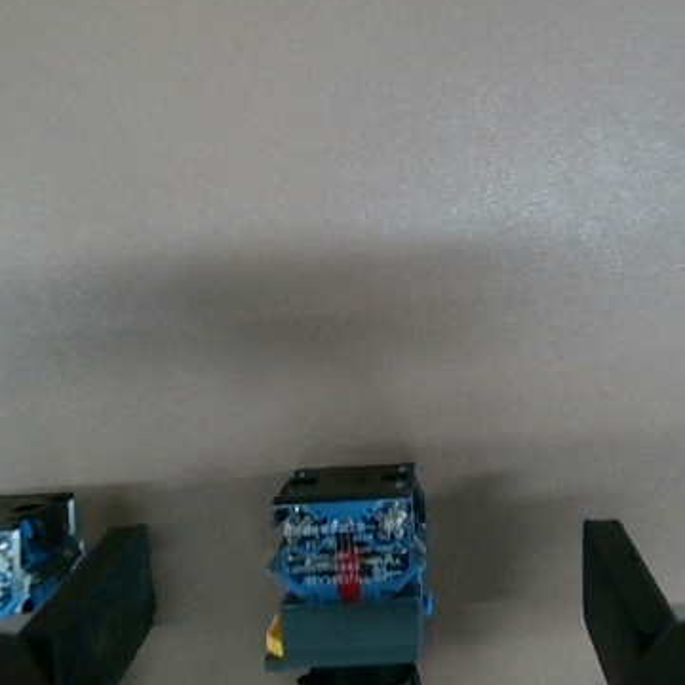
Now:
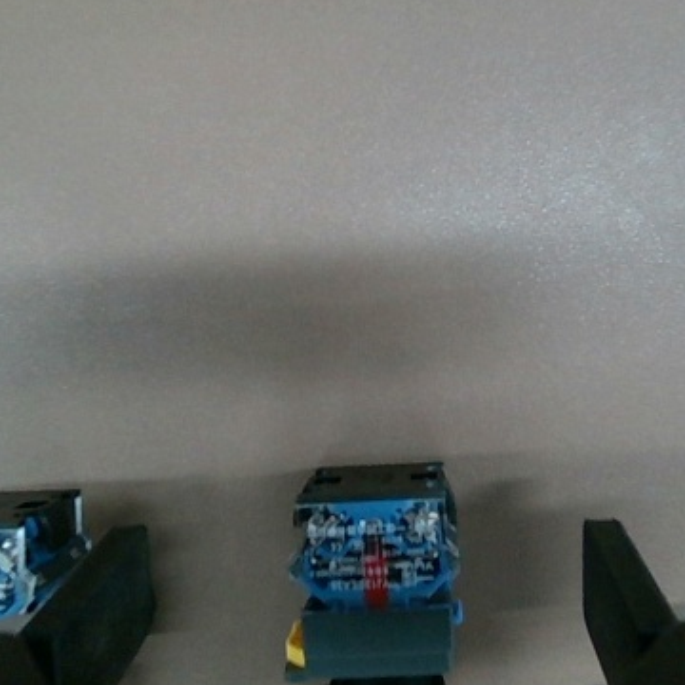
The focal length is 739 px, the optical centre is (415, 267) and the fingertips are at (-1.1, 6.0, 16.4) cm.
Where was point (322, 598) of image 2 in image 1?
[298, 593]
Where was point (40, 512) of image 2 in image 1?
[35, 515]
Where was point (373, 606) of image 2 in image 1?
[346, 599]
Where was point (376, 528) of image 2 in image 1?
[348, 527]
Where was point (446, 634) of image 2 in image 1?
[415, 625]
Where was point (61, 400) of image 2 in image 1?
[54, 408]
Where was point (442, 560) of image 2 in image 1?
[410, 556]
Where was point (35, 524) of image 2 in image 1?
[29, 526]
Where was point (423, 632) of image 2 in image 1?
[394, 624]
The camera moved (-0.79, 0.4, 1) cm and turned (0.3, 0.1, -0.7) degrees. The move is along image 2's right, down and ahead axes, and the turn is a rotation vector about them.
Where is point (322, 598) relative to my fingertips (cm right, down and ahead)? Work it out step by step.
Match in image 1: (298, 593)
Lens distortion: small
With the camera's turn undone = (298, 593) rotated by (-0.3, -0.1, 0.7) degrees = (292, 596)
Disparity in x = 292 - 322 = -30 px
Pixels from centre = 292 - 415 = -123 px
Depth = (focal length × move right - pixels from centre × move ahead) / disparity = (739 × (-0.79) - (-123) × 1) / (-30) = (-583.81 - (-123)) / (-30) = -460.81 / (-30) = 15.4 cm
Right of the camera = (x - centre x) × depth / focal length = (322 - 415) × 15.4 / 739 = -1.9 cm
Down from the camera = (y - centre y) × depth / focal length = (598 - 267) × 15.4 / 739 = 6.9 cm
Offset = (right, down, depth) - fingertips = (-1.9, 6.9, 15.4) - (-1.1, 6.0, 16.4) = (-0.8, 0.9, -1.0) cm
Would closing now pinch that exact spot? yes
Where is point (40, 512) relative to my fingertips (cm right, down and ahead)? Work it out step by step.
Match in image 1: (35, 515)
Lens distortion: small, but there's too little parallax to triangulate reliably
Depth by eye ≈ 17.4 cm
Right of the camera = (x - centre x) × depth / focal length = (40 - 415) × 17.4 / 739 = -8.8 cm
Down from the camera = (y - centre y) × depth / focal length = (512 - 267) × 17.4 / 739 = 5.8 cm
Offset = (right, down, depth) - fingertips = (-8.8, 5.8, 17.4) - (-1.1, 6.0, 16.4) = (-7.7, -0.2, 1.0) cm
Would closing now pinch that exact spot? no
